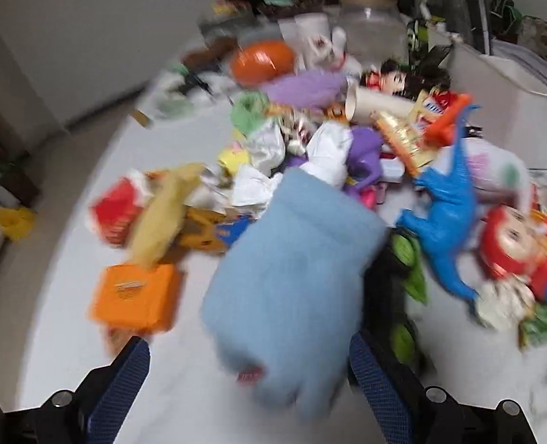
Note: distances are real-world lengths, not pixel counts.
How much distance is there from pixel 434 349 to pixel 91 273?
1.099 ft

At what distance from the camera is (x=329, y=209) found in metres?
0.140

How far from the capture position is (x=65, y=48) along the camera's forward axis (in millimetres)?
2174

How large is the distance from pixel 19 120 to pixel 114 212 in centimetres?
416.5

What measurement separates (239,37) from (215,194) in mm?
391

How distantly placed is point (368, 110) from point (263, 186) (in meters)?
0.156

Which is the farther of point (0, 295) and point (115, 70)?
point (115, 70)

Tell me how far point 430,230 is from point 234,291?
12.9 centimetres

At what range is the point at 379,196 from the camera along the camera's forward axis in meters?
0.242

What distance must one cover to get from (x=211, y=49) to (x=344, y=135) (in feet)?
1.633

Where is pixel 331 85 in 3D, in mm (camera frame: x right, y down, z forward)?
(71, -165, 319)

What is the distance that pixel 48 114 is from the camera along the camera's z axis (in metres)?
2.707

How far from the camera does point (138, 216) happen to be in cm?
25.7

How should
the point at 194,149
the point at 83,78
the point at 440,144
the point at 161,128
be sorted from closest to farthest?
the point at 440,144
the point at 194,149
the point at 161,128
the point at 83,78

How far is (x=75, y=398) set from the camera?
5.7 cm

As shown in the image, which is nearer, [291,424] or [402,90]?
[291,424]

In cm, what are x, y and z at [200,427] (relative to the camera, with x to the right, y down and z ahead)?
(-4.9, 14.0, 16.1)

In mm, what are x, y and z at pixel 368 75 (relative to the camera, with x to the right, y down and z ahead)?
(128, -198, 341)

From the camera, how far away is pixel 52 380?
19.7cm

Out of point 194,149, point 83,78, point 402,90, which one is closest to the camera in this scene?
point 402,90

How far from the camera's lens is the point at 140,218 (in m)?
0.242

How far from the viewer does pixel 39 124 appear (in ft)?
9.074

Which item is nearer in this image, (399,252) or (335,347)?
(335,347)
